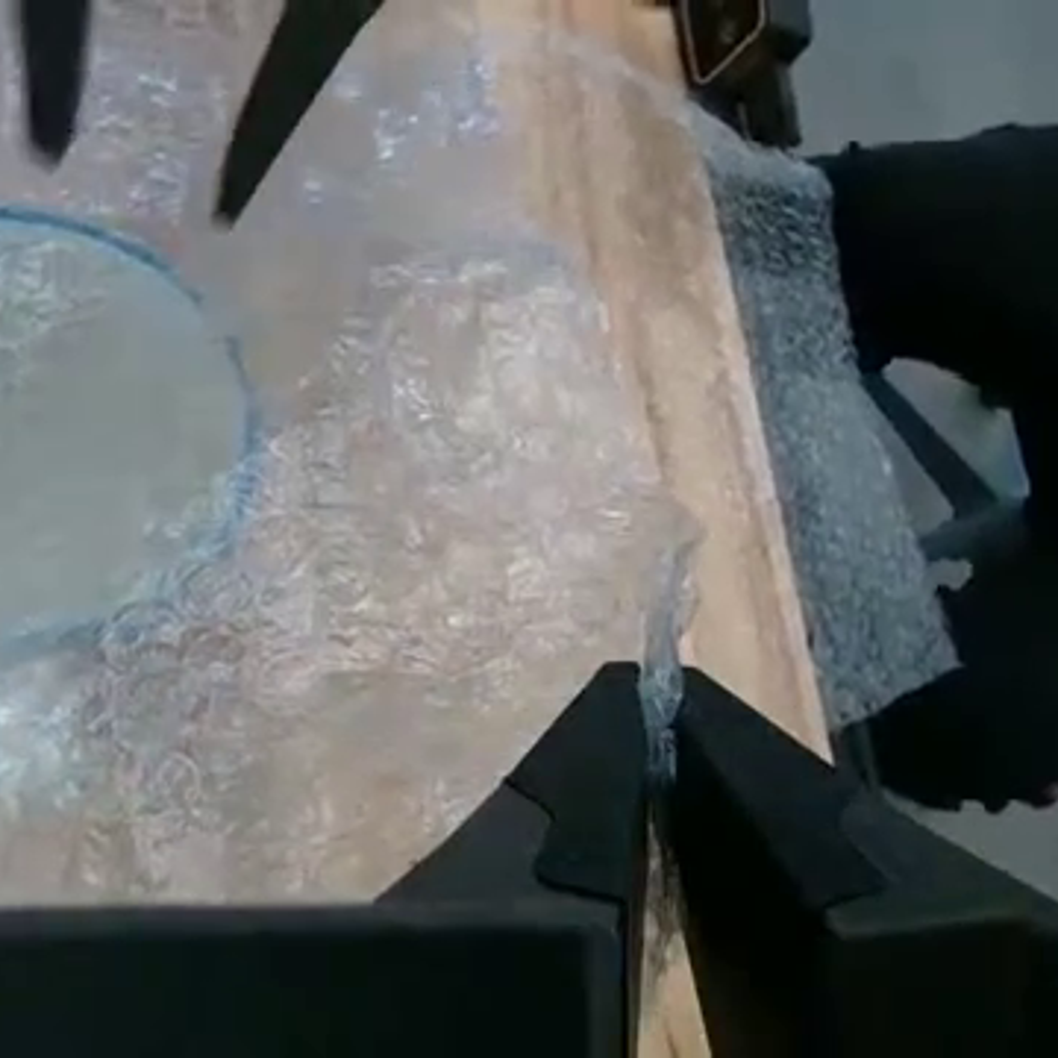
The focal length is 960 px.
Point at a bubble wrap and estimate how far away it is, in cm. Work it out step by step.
Position in the image: (871, 612)
Opposite edges: (764, 150), (893, 696)
Apparent span = sqrt((893 - 764)^2 + (696 - 150)^2) = 561 px
Physical span: about 23.9 cm
Depth = focal length * physical span / apparent span = 960 * 23.9 / 561 = 40.9 cm
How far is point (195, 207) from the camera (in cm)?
29.9
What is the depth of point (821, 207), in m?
0.422
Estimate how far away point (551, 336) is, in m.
0.348
